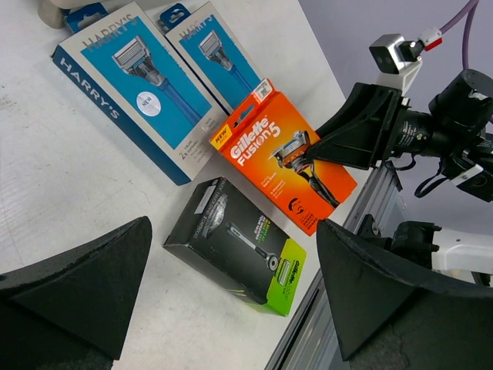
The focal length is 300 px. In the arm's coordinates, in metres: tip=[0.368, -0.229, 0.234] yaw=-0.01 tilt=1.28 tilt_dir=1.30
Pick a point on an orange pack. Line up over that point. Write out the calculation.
Orange pack: pixel (266, 136)
Going straight down, the gripper lands at: (100, 249)
Gap right in the picture ≈ 0.136 m
Gap up in the picture ≈ 0.134 m
Picture right, in the arm's axes = (cos(yaw), sin(yaw)) = (cos(-0.01), sin(-0.01)) = (1.000, -0.010)
Picture up, in the arm's axes = (-sin(yaw), cos(yaw)) = (0.010, 1.000)
Move = gap right * picture right + gap up * picture up = 0.136 * (1.000, -0.010) + 0.134 * (0.010, 1.000) = (0.137, 0.133) m
New position = tip + move = (0.368, -0.229) + (0.137, 0.133) = (0.505, -0.096) m
Length of the move = sqrt(0.137^2 + 0.133^2) = 0.191 m
Lined up to begin with (within 0.02 m)? 0.191 >= 0.02, so no
